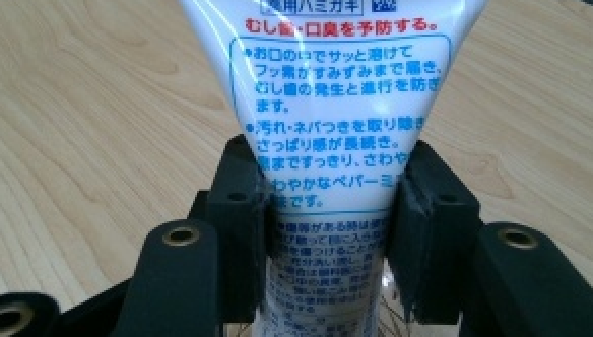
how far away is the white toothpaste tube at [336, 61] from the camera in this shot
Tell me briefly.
About 0.081 m.
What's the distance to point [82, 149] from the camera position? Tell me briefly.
0.268 m or so.
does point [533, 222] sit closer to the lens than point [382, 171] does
No.
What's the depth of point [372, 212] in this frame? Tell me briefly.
0.086 m.
